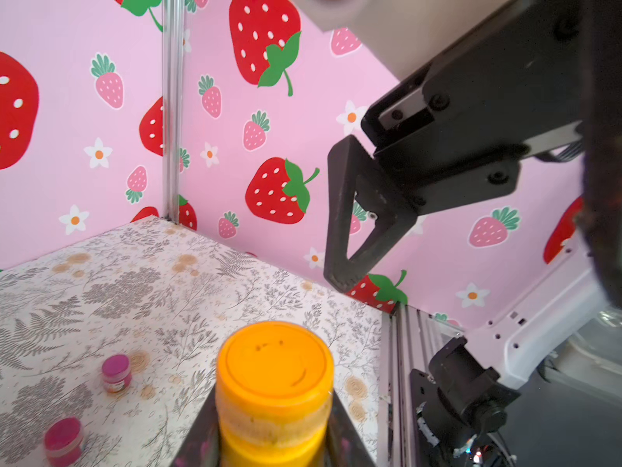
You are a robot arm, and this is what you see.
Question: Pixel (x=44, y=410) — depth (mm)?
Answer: Close to 275 millimeters.

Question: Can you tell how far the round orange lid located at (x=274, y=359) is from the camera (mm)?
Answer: Around 68 millimeters.

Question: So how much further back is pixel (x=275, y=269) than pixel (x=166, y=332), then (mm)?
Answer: It's 242 millimeters farther away.

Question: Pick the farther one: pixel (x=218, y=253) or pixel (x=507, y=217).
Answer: Pixel (x=218, y=253) lies farther out.

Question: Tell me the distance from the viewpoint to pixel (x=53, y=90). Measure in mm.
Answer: The depth is 427 millimeters.

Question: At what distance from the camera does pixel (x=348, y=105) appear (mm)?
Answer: It's roughly 557 millimeters from the lens.

